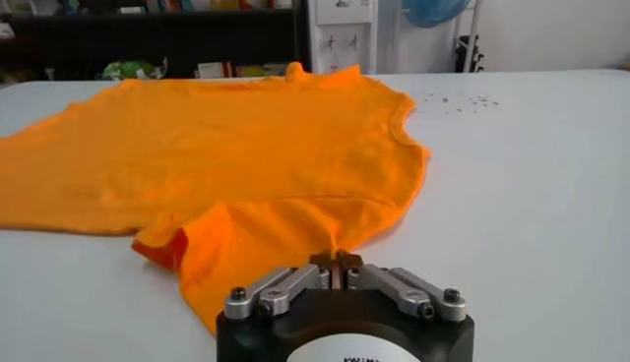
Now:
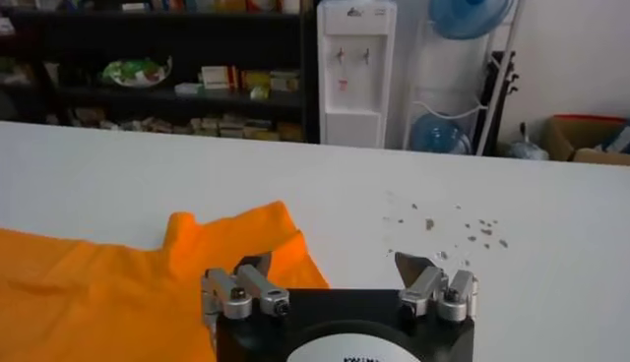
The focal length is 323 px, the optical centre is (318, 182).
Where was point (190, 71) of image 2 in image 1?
[186, 69]
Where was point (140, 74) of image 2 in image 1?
[140, 72]
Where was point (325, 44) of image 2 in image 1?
[317, 33]
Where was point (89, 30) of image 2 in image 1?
[84, 35]
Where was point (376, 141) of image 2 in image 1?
hidden
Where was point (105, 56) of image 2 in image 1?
[105, 59]
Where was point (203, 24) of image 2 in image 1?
[197, 24]
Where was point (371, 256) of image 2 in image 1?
[411, 114]
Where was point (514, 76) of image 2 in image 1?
[479, 56]
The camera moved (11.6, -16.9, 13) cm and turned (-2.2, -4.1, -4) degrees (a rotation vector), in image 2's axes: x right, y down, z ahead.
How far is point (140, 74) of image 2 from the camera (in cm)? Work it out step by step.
Same point in image 1: (140, 72)
Lens distortion: small
With the camera's turn undone = (140, 72) rotated by (2.2, 4.1, 4) degrees = (175, 51)
Disparity in x = 175 − 140 = 35 px
Pixels from centre = 175 − 318 = -143 px
Depth = (focal length × move right − pixels from centre × move ahead) ÷ disparity = (323 × 11.6 − (-143) × 13) ÷ 35 = (3746.8 − (-1859)) ÷ 35 = 5605.8 ÷ 35 = 160.2 cm
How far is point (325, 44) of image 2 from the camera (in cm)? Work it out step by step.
Same point in image 1: (317, 33)
Lens distortion: small
With the camera's turn undone = (317, 33) rotated by (2.2, 4.1, 4) degrees = (351, 18)
Disparity in x = 351 − 325 = 26 px
Pixels from centre = 351 − 318 = 33 px
Depth = (focal length × move right − pixels from centre × move ahead) ÷ disparity = (323 × 11.6 − 33 × 13) ÷ 26 = (3746.8 − 429) ÷ 26 = 3317.8 ÷ 26 = 127.6 cm
